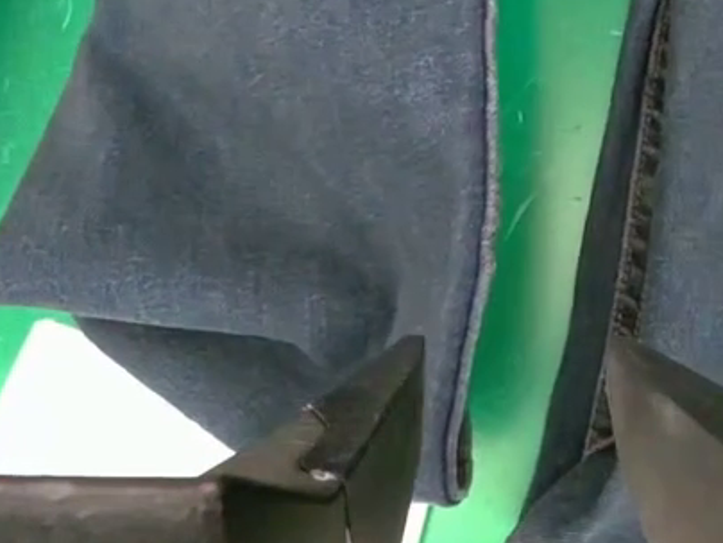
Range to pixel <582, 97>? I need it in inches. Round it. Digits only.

8

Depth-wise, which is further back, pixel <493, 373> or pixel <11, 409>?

pixel <11, 409>

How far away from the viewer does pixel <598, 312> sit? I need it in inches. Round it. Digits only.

8

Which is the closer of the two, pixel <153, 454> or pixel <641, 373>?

pixel <641, 373>

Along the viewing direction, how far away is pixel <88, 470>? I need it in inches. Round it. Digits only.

11

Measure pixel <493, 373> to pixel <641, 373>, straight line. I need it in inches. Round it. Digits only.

5

